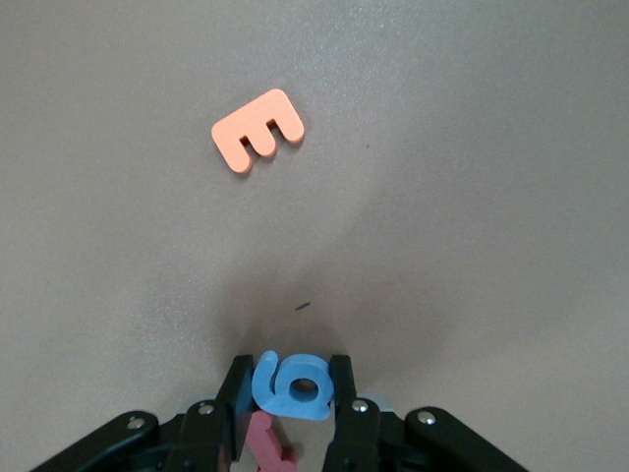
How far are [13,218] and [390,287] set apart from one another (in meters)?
0.155

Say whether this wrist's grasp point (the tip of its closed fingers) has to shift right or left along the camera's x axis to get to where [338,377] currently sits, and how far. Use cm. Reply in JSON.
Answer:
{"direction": "right", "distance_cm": 1.9}

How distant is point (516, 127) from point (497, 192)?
2.6 centimetres

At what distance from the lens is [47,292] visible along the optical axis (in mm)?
155

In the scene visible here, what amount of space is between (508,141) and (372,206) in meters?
0.058

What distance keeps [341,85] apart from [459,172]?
0.057 m

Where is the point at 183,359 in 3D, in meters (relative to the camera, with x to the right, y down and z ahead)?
(-0.055, 0.051, 0.157)

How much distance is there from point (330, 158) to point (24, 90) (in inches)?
4.81

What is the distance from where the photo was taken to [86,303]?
0.155 metres

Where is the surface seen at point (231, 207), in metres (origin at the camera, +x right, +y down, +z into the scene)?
(-0.034, -0.012, 0.150)

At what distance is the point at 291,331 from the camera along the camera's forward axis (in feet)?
0.510

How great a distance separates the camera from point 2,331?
0.157 m

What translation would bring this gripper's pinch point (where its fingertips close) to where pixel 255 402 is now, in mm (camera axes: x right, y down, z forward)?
(-14, 7, -11)

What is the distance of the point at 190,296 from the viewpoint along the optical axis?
0.507 ft

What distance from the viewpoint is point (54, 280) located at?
0.506 feet

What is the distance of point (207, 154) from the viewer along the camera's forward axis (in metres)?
0.149

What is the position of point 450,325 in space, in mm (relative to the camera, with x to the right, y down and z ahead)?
(55, 36, 155)

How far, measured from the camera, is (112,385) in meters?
0.159

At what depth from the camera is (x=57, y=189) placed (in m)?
0.150

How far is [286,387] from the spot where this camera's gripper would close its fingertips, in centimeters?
1.6

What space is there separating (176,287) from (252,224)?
0.040 meters

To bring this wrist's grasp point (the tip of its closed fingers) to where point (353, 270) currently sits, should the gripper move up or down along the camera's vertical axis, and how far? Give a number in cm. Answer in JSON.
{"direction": "up", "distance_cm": 4.6}
